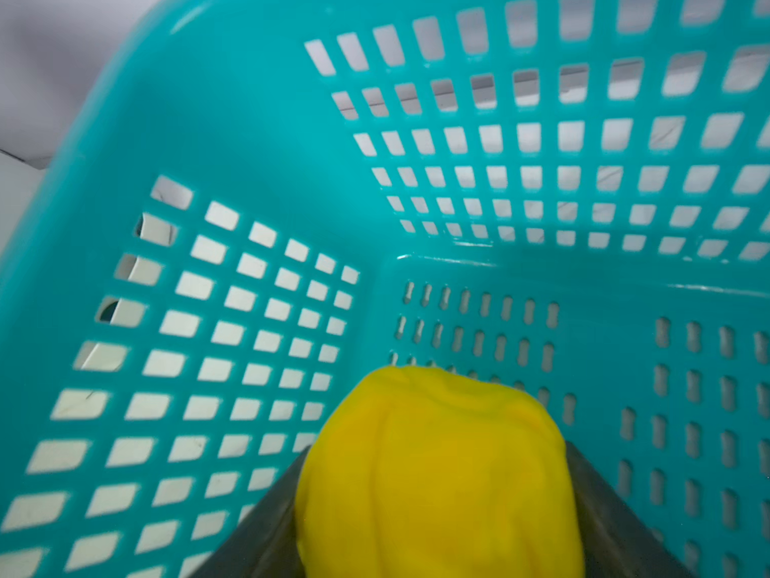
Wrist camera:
the teal slotted plastic basket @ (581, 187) ahead of fingertips along the approach axis	4 cm
the teal slotted plastic basket L/R of the gripper	right
EE-frame vertical error the teal slotted plastic basket	6 cm up
